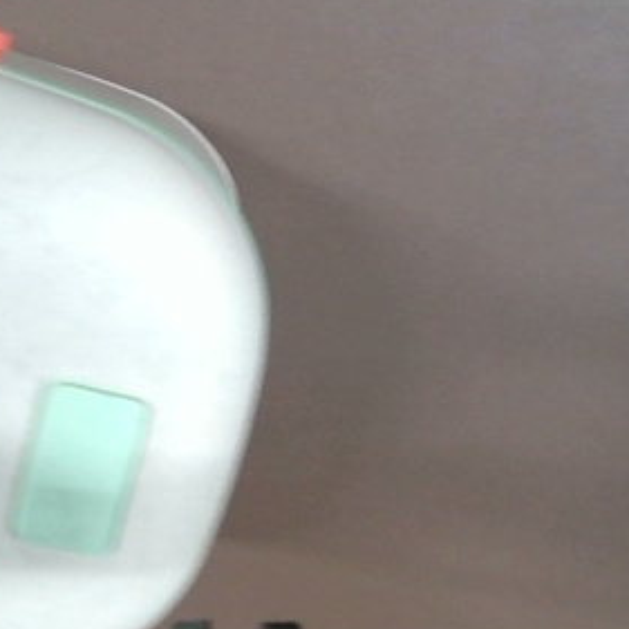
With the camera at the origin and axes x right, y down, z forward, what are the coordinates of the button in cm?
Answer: -5.3, 2.8, 21.0
